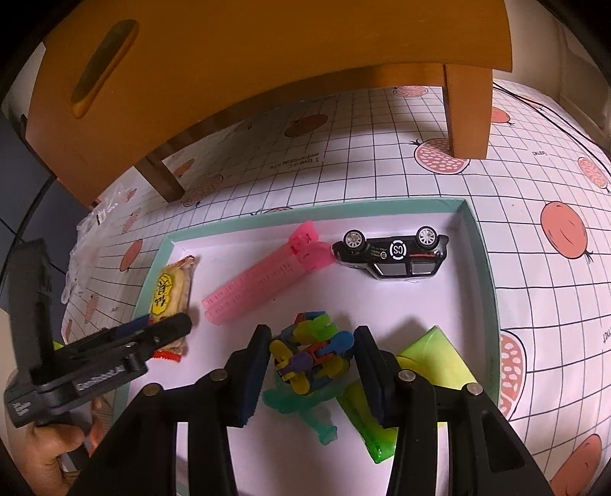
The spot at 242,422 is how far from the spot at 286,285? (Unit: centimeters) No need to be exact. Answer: 12
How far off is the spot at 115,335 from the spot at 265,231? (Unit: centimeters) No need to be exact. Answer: 18
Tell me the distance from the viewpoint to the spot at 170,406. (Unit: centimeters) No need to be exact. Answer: 6
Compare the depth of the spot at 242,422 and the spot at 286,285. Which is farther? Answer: spot at 286,285
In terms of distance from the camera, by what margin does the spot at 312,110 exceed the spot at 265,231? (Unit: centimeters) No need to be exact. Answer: 15
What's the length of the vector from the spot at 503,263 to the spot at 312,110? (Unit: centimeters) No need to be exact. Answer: 38
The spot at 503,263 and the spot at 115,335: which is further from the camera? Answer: spot at 115,335
